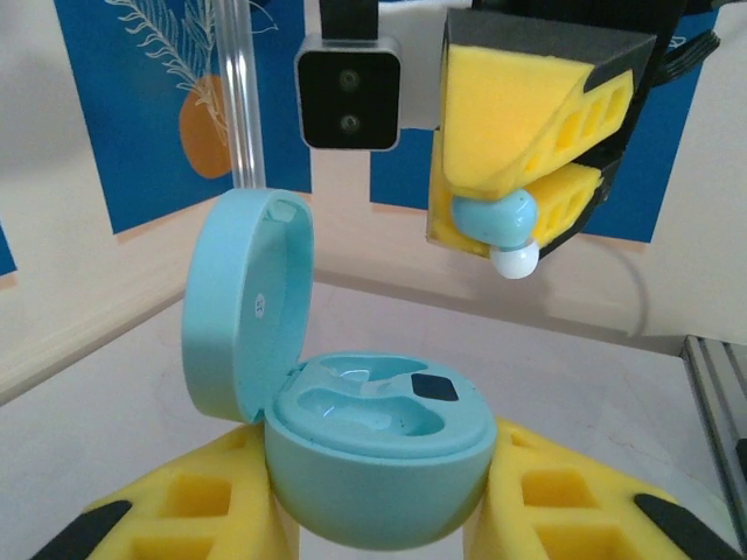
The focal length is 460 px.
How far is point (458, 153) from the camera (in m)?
0.11
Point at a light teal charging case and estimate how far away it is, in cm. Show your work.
Position in the image: (379, 440)
Opposite edges: (196, 248), (454, 529)
Span in pixels = sqrt((454 - 196)**2 + (529 - 248)**2) = 381 px
True span ~ 5.6 cm
Distance from the camera = focal length * true span / span in pixels = 460 * 5.6 / 381 = 6.8 cm
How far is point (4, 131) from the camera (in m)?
0.47
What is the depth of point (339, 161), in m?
0.76
